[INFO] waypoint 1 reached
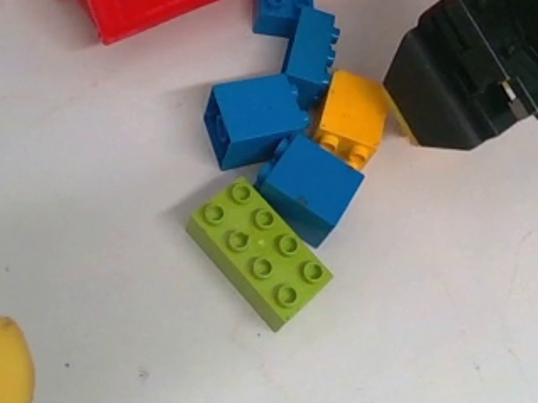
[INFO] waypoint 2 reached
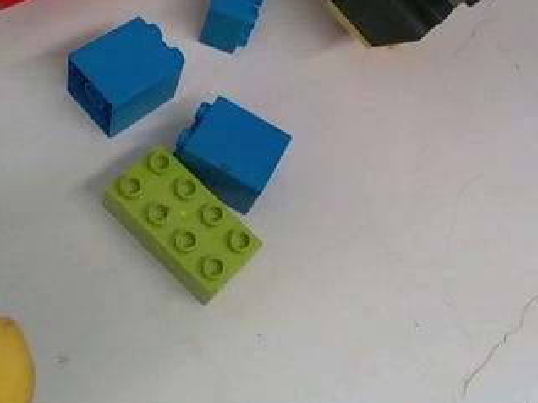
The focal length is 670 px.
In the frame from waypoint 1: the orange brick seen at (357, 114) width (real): 1.3 inches
